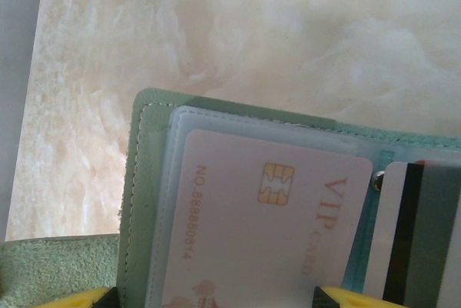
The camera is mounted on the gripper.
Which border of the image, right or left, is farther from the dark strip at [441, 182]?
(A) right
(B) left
(B)
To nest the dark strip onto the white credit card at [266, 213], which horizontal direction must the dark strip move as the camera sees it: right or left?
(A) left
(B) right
(A)
